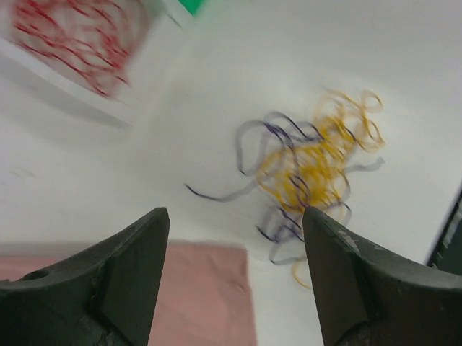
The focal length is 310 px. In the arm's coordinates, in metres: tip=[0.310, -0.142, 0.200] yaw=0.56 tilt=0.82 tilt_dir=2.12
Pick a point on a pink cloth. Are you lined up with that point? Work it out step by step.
Pink cloth: at (203, 315)
Spot straight below the gripper: (235, 180)
Error right in the picture ≈ -0.036 m
Error up in the picture ≈ -0.148 m
Picture right, in the arm's axes = (cos(yaw), sin(yaw)) = (cos(0.56), sin(0.56)) = (0.847, 0.531)
Picture up, in the arm's axes = (-sin(yaw), cos(yaw)) = (-0.531, 0.847)
Move = error right · picture right + error up · picture up = -0.036 · (0.847, 0.531) + (-0.148) · (-0.531, 0.847) = (0.048, -0.144) m
New position = tip + move = (0.310, -0.142) + (0.048, -0.144) = (0.358, -0.286) m
Distance to move = √(0.048² + (-0.144)²) = 0.152 m
Lined up (within 0.02 m)? 0.152 ≥ 0.02, so no
